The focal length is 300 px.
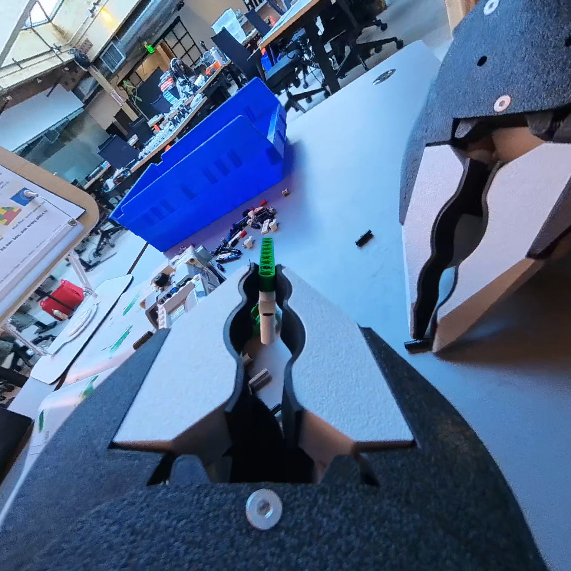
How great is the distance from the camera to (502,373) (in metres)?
0.14

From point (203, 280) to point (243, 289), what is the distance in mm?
137

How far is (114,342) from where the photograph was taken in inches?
15.06

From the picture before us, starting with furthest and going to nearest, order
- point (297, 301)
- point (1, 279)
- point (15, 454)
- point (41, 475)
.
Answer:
point (1, 279)
point (15, 454)
point (297, 301)
point (41, 475)

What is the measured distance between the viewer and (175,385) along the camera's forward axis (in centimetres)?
7.4

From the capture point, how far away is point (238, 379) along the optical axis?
0.08m

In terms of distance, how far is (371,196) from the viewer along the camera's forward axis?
298 mm

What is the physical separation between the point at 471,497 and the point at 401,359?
0.04 m

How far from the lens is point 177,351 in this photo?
0.275 ft

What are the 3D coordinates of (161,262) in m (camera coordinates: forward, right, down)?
(0.525, -0.223, -0.039)

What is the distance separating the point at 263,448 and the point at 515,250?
0.537ft

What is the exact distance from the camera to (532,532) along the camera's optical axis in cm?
10.7

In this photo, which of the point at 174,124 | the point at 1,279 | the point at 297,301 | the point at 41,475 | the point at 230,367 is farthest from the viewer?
the point at 174,124

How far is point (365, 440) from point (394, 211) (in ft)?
0.78

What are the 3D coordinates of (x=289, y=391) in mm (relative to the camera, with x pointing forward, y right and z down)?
(74, 1, 27)

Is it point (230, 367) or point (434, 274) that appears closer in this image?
point (230, 367)

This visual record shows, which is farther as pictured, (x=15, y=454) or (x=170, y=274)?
(x=15, y=454)

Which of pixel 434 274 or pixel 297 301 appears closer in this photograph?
pixel 297 301

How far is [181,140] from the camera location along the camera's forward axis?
598mm

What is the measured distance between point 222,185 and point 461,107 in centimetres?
36.0

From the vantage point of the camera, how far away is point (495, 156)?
15.7 cm

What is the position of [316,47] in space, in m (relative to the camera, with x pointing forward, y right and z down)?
(2.471, 0.237, -1.854)

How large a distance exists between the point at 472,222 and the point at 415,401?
0.447ft
